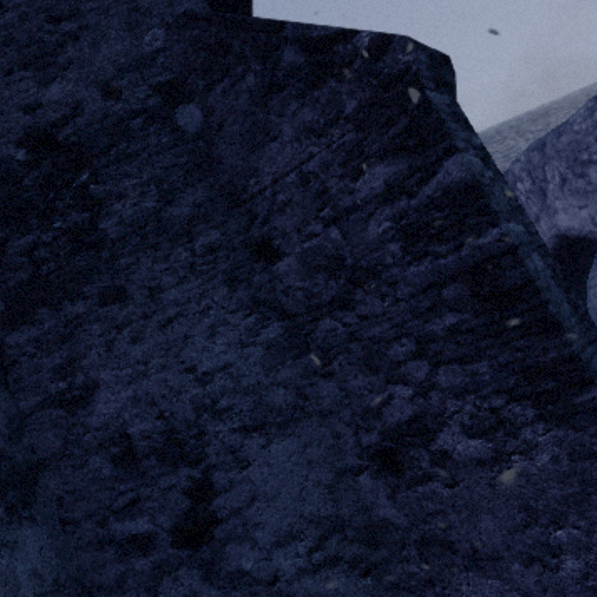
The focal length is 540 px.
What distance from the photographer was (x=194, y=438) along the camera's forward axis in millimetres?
3547

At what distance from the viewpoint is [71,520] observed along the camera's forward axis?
3437 millimetres

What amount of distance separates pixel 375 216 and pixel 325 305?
66 centimetres

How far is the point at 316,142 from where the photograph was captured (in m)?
3.31

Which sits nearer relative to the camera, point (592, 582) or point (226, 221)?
point (592, 582)

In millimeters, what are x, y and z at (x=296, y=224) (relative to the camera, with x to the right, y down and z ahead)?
(-33, -487, 3521)

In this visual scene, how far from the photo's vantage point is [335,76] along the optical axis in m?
3.16

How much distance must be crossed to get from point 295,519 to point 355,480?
46 cm

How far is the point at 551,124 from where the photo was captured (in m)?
23.4

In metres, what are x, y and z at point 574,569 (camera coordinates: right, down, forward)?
(1.35, 1.35, 3.00)

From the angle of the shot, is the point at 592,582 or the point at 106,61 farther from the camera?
the point at 106,61

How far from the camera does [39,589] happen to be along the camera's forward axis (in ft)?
9.43

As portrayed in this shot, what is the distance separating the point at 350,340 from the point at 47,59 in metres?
3.07

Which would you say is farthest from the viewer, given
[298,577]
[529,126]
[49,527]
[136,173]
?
[529,126]

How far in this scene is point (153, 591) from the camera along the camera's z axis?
11.2 ft

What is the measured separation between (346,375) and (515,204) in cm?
142

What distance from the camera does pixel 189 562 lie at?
346 cm

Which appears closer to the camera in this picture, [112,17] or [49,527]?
[49,527]

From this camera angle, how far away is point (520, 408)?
303cm

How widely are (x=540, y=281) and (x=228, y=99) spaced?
2.23m

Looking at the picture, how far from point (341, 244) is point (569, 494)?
1.74m

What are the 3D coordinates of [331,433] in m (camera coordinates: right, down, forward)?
(0.19, 0.88, 3.61)

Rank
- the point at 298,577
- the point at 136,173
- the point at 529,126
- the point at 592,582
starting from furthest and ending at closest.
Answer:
the point at 529,126 → the point at 136,173 → the point at 298,577 → the point at 592,582
